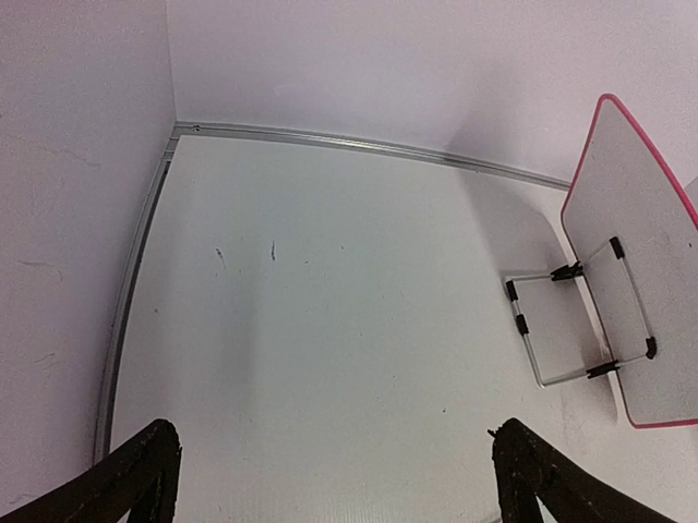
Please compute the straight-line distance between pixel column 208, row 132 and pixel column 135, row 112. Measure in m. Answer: 0.164 m
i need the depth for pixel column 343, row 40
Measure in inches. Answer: 17.3 in
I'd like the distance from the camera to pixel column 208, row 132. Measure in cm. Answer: 52.1 cm
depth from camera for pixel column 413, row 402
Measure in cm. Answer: 36.5 cm
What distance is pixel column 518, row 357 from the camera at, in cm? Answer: 41.6 cm
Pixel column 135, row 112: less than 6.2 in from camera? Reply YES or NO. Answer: NO
